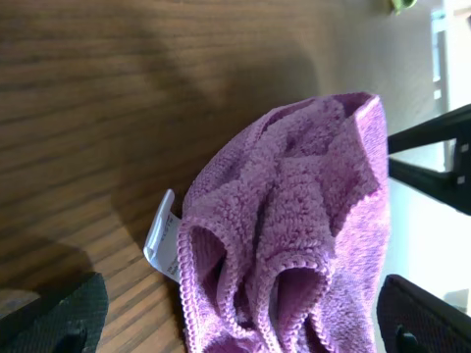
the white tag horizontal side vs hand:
left
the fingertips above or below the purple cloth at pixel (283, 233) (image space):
below
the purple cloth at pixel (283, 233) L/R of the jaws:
right
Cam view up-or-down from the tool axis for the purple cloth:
up
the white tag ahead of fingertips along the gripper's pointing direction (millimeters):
23
